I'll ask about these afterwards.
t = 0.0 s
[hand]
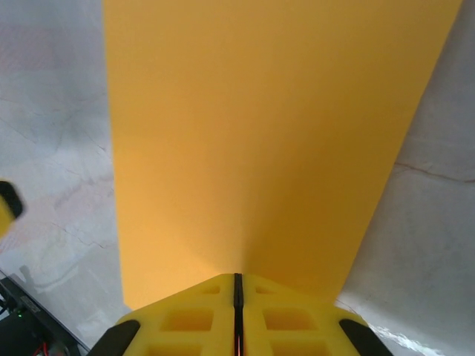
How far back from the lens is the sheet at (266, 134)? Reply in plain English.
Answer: That's 8.9 centimeters.
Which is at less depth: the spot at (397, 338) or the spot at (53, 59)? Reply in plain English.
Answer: The spot at (397, 338), it seems.
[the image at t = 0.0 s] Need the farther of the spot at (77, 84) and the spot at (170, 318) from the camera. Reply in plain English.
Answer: The spot at (77, 84) sits farther back.
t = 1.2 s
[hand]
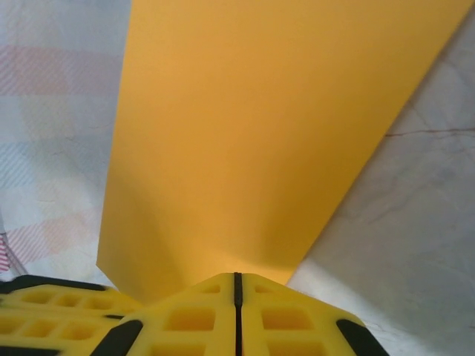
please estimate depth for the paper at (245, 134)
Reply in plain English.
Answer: About 9.9 centimeters.
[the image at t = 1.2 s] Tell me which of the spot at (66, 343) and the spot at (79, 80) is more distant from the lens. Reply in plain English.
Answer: The spot at (79, 80) sits farther back.
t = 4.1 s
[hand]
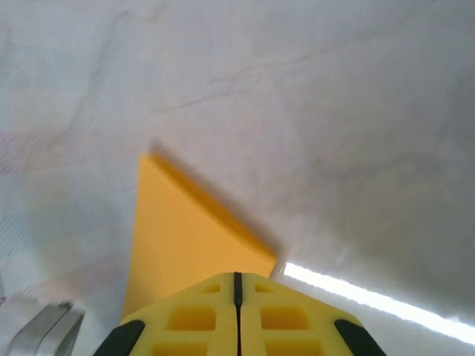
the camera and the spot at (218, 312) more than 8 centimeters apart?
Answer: No.
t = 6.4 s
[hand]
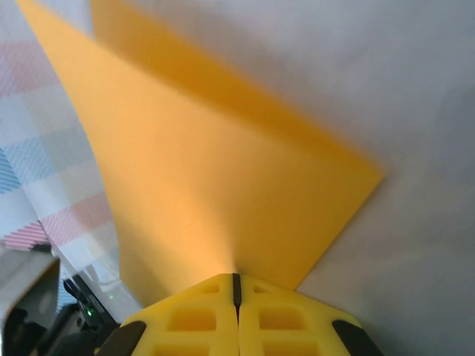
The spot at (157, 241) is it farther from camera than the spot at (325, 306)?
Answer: Yes.
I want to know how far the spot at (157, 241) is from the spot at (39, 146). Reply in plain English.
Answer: Estimated: 18.8 centimeters.
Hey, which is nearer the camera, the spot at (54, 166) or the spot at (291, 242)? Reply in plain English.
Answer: The spot at (291, 242) is nearer.
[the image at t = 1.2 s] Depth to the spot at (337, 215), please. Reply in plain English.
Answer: Close to 9.1 centimeters.
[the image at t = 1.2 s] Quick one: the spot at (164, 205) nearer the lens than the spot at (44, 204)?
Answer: Yes.
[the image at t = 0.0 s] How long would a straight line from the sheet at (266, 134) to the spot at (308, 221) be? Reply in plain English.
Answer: About 3.0 centimeters.
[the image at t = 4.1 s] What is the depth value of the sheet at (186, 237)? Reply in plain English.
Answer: That's 14.9 centimeters.
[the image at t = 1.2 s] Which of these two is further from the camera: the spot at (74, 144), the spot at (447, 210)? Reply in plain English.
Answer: The spot at (74, 144), it's more distant.
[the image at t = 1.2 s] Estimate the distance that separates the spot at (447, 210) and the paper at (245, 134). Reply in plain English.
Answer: Approximately 6.1 centimeters.
